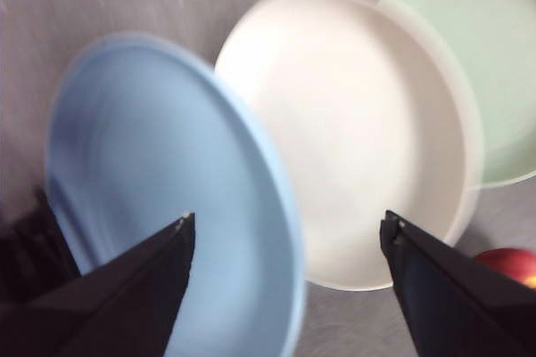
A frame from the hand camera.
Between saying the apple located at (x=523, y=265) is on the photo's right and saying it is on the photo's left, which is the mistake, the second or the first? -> the second
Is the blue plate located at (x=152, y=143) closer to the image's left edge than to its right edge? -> yes
